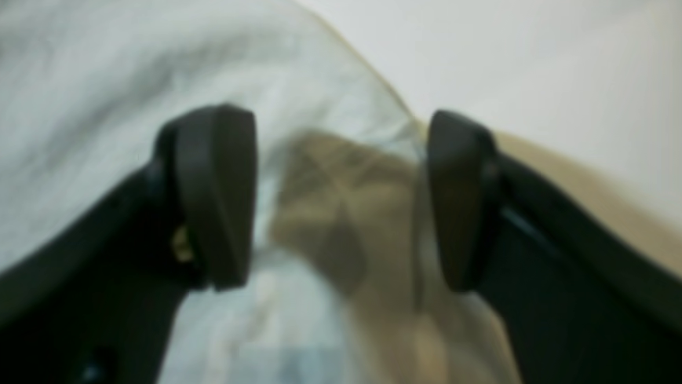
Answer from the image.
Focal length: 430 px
Q: Estimate the distance that separates point (625, 203) and point (353, 21).
[a] 9.4 centimeters
[b] 2.1 centimeters
[c] 4.4 centimeters
A: [a]
Q: What distance is point (347, 289) from the camera at?
[a] 12.9 centimeters
[b] 34.1 centimeters
[c] 21.0 centimeters
A: [a]
Q: Judge whether point (655, 98) lies more than 20 centimeters away from the camera.
[a] No
[b] Yes
A: [a]
Q: What distance separates point (249, 73) from point (416, 218)?
[a] 7.0 centimeters
[b] 13.1 centimeters
A: [a]
Q: Is it more than 5 centimeters from the camera to point (631, 134)?
[a] Yes
[b] No
A: [a]
Q: Estimate the distance between the camera and point (249, 73).
[a] 13.7 centimeters
[b] 135.4 centimeters
[c] 29.4 centimeters
[d] 63.1 centimeters
A: [a]
Q: how far is it point (655, 98) to point (347, 289)
[a] 20.1 centimeters
[b] 10.1 centimeters
A: [b]
Q: depth from camera for point (416, 218)
[a] 12.7 centimeters
[b] 22.2 centimeters
[c] 4.1 centimeters
[d] 7.2 centimeters
A: [a]
